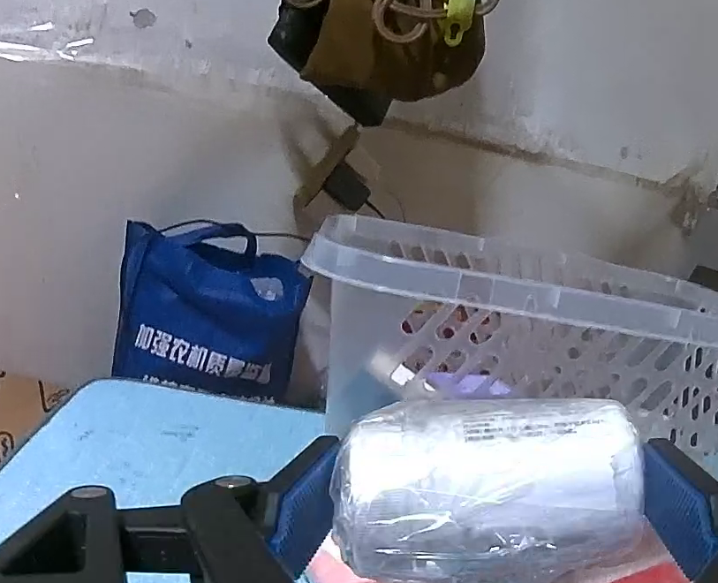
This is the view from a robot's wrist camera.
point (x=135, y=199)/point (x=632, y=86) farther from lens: point (x=632, y=86)
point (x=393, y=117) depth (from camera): 102.3 cm
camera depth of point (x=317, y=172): 97.3 cm
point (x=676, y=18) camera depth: 117.2 cm
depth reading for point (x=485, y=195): 111.6 cm
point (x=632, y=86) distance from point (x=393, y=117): 51.9 cm
